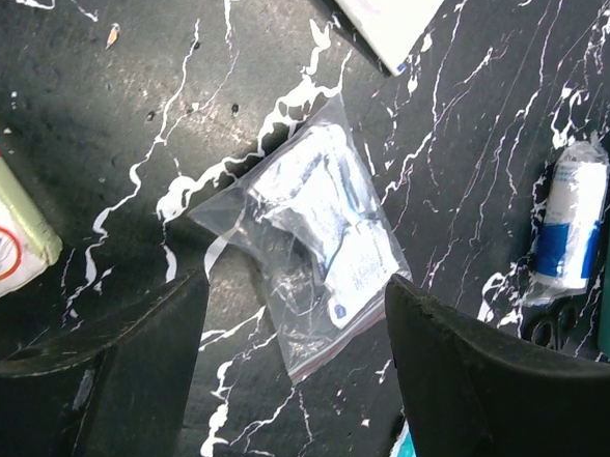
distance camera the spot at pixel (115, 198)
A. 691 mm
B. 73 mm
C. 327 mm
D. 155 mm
D
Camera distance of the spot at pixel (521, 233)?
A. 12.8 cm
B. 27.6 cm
B
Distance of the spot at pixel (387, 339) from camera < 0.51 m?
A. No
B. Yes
B
